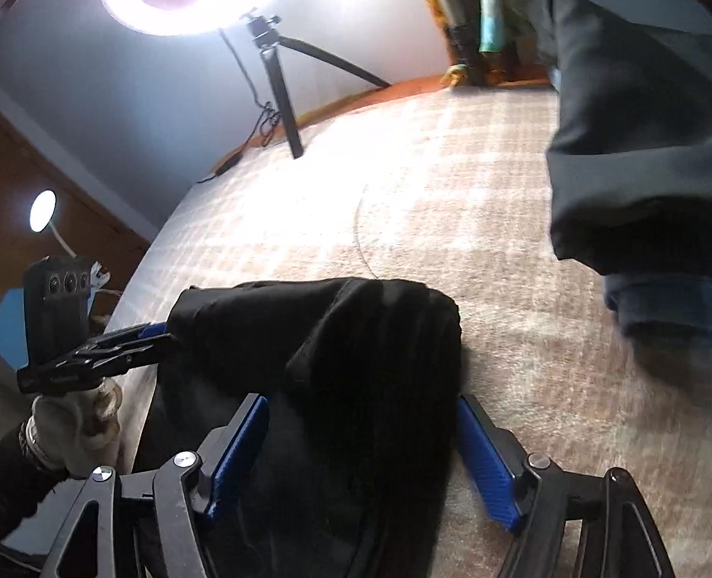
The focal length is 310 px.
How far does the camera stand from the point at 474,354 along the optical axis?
12.1 cm

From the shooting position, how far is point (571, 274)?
114mm

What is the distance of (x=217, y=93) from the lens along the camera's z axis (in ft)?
1.511

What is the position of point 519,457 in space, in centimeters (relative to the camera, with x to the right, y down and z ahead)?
(4.4, 4.3, 6.8)

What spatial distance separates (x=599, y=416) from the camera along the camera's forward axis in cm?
8.1

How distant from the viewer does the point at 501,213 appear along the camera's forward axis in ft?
0.500

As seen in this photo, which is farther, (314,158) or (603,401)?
(314,158)

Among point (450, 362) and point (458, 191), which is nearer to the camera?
point (450, 362)

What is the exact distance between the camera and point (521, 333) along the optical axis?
0.115m

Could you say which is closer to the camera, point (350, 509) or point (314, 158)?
point (350, 509)

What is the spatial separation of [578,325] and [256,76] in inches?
21.87

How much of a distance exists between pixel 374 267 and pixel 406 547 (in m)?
0.139

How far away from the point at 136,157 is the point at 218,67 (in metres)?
0.387

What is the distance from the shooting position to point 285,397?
0.130 meters

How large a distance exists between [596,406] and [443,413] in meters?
0.058

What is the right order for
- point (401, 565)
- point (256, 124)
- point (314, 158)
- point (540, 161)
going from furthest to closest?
1. point (256, 124)
2. point (314, 158)
3. point (540, 161)
4. point (401, 565)

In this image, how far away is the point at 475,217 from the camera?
0.524 feet

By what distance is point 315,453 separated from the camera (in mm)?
110

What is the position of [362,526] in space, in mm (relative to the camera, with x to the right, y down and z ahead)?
(3, 78, 85)

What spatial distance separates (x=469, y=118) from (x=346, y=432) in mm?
239

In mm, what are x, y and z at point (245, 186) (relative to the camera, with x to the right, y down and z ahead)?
(-147, -141, 399)

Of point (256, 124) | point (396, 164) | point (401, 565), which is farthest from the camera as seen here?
point (256, 124)

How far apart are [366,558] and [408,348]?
0.074 metres
